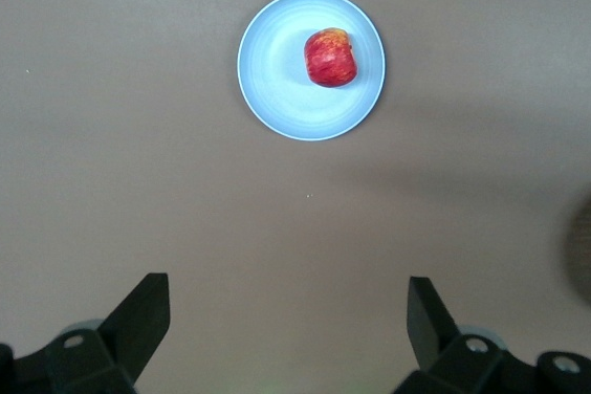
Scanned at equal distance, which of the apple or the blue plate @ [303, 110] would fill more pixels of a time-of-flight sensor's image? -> the blue plate
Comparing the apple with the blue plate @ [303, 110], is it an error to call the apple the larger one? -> yes
